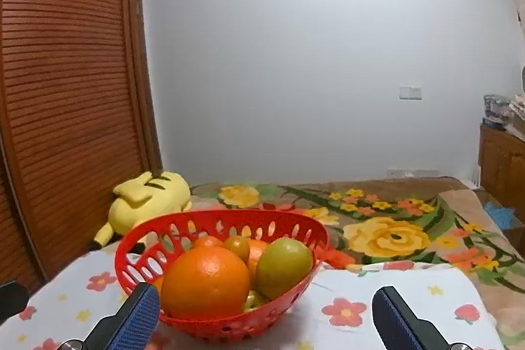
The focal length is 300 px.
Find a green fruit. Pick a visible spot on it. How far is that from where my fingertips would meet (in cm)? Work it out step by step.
Where the fingertips would meet: at (268, 286), depth ≈ 12.9 cm
Green fruit: at (283, 267), depth ≈ 28.9 cm
Forward = object depth - fingertip depth = 28.9 - 12.9 = 16.0 cm
Right of the fingertips ≈ 1.6 cm
Down from the fingertips ≈ 2.5 cm
Straight-line distance = sqrt(forward^2 + right^2 + down^2) = sqrt(16.0^2 + 1.6^2 + 2.5^2) = 16.3 cm
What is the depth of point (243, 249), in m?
0.33
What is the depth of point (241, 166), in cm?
229.7
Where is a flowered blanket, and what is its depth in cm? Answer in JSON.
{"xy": [396, 231], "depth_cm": 102.1}
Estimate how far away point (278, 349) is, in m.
0.30
